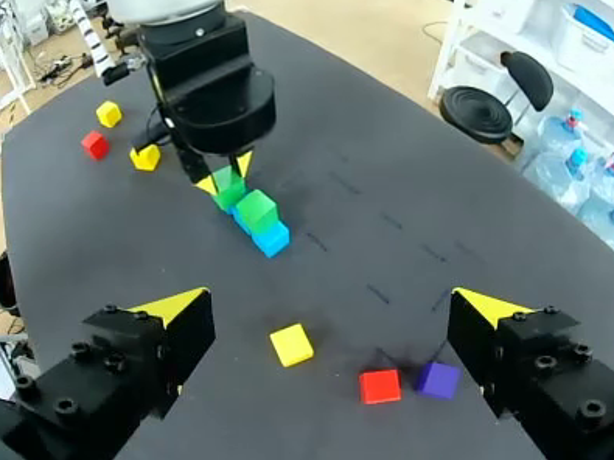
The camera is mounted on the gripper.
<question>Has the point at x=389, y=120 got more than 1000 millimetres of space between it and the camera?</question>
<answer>no</answer>
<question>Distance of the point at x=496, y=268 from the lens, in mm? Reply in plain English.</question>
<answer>The point at x=496, y=268 is at a depth of 350 millimetres.</answer>
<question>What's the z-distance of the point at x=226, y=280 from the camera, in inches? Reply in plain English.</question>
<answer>In camera coordinates, the point at x=226, y=280 has a depth of 13.7 inches.</answer>
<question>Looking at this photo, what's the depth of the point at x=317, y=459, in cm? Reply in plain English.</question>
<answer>From where the picture was taken, the point at x=317, y=459 is about 25.6 centimetres away.</answer>
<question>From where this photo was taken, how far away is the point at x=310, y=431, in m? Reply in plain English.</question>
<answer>The estimated depth of the point at x=310, y=431 from the camera is 0.271 metres.</answer>
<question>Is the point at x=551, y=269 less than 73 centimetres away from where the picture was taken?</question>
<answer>yes</answer>
